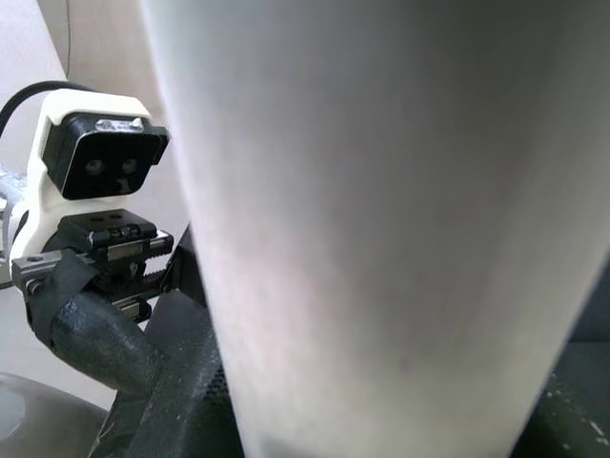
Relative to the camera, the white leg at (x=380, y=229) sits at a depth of 4.6 centimetres.
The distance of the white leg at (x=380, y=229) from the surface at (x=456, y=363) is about 2.4 centimetres.
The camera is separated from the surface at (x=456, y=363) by 5.4 centimetres.
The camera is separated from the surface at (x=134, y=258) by 18.7 centimetres.
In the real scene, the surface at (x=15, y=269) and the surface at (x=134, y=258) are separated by 4.7 centimetres, point to point.
